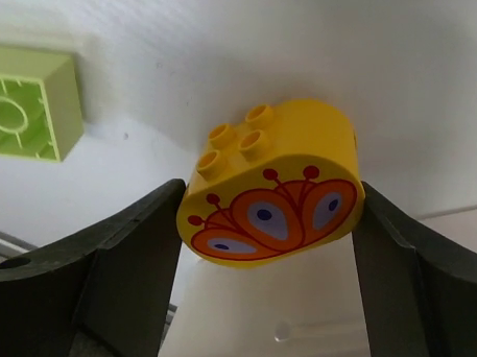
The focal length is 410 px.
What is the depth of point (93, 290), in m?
0.077
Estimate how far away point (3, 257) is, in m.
0.199
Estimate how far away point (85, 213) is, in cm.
18.1
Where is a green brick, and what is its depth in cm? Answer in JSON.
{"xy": [8, 98], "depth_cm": 12.4}
